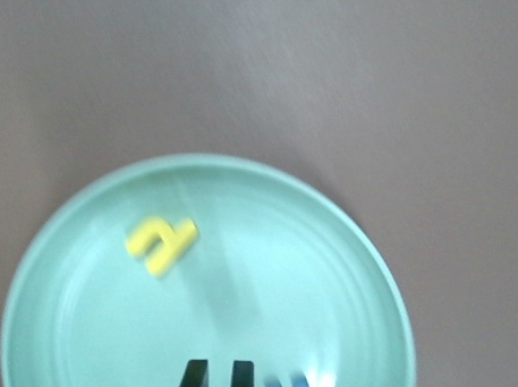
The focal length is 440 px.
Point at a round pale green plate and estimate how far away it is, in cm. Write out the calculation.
Pixel: (282, 286)
Edge pixels: (9, 294), (404, 306)
Apparent size = sqrt((404 - 9)^2 + (306 - 294)^2) = 395 px
Actual size: about 18.7 cm
Depth = focal length * actual size / apparent size = 440 * 18.7 / 395 = 20.8 cm
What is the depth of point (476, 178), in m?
0.218
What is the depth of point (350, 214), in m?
0.224
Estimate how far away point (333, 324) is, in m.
0.224
